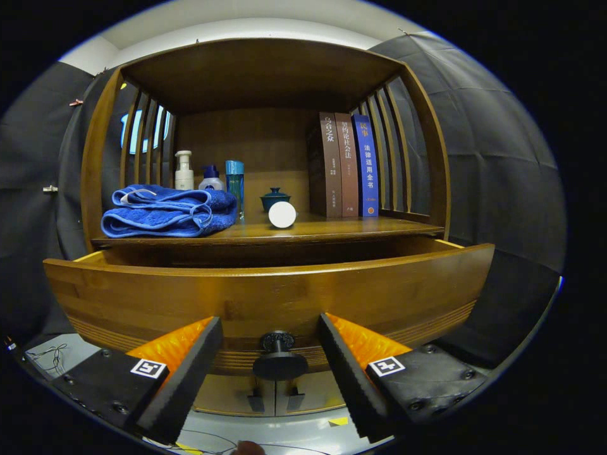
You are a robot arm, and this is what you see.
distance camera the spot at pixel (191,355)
Looks like 2.9 inches.

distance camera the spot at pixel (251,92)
Looks like 16.2 inches.

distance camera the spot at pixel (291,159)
Looks like 21.9 inches.

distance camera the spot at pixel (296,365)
Looks like 4.2 inches.

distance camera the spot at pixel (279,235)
Looks like 9.1 inches.

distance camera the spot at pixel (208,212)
Looks like 8.8 inches.

